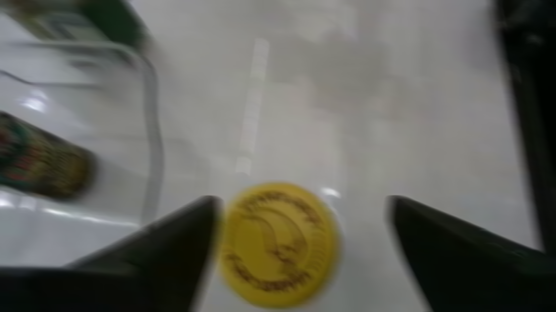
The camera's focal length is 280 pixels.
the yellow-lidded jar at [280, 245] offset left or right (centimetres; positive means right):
-1.0
